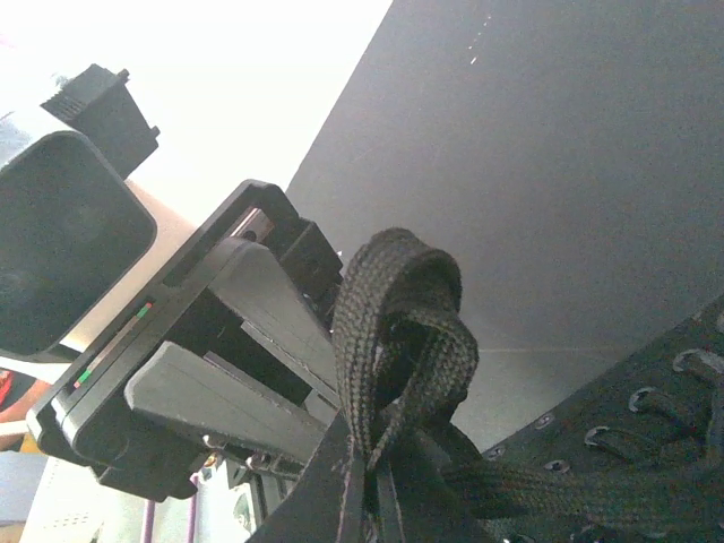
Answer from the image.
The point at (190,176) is 117 mm above the table.
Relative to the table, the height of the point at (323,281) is 110 mm.
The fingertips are 126 mm off the table.
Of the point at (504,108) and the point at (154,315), the point at (504,108) is lower.
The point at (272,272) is 144 mm above the table.
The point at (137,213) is 182 mm above the table.
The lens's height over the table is 187 mm.
